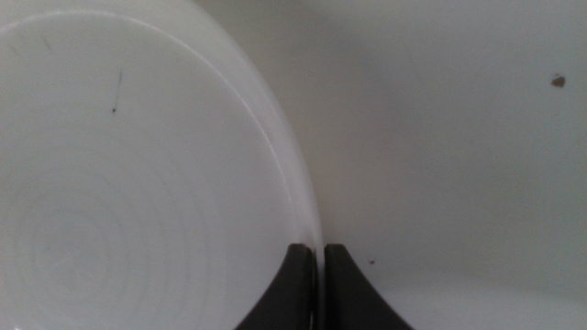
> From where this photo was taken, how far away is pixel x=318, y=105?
13.2 cm
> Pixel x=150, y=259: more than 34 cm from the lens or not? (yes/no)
No
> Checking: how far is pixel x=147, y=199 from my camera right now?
13.8 cm
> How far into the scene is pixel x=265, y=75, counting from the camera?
13.6 cm
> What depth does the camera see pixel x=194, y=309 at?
13.8 cm
